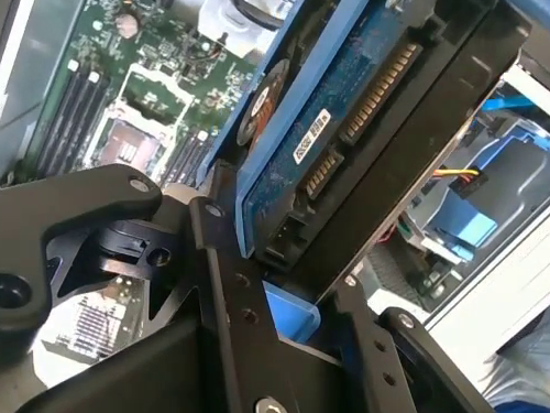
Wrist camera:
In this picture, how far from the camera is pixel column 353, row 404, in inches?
approx. 3.3 inches

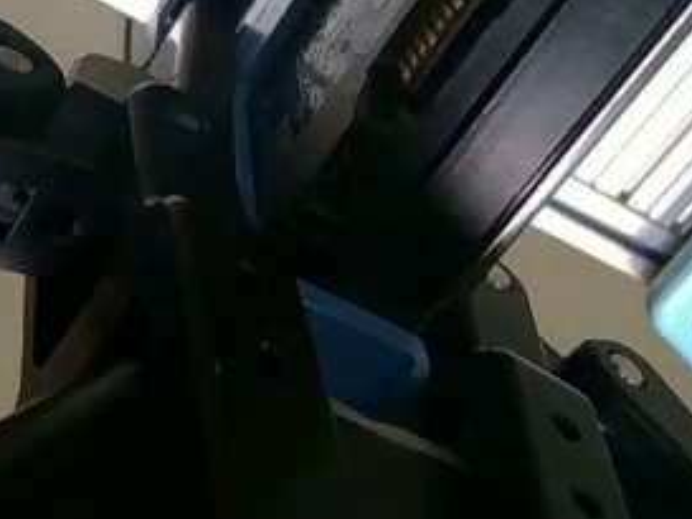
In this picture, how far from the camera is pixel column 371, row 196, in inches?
approx. 4.4 inches

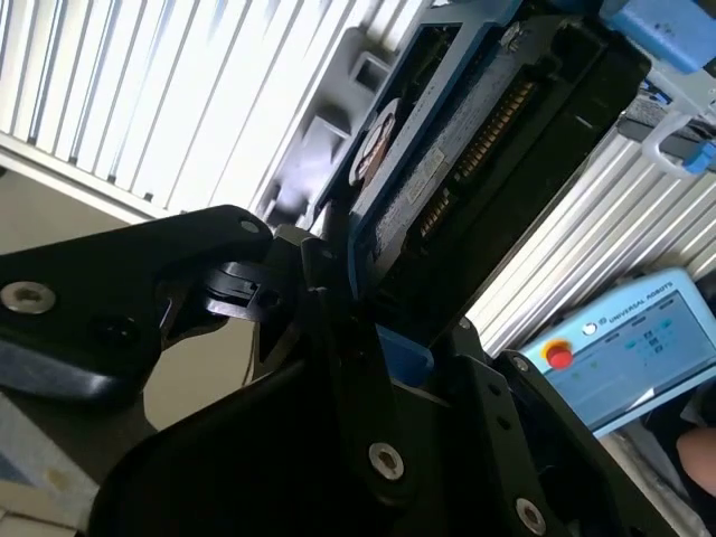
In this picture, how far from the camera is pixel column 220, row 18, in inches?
approx. 15.7 inches

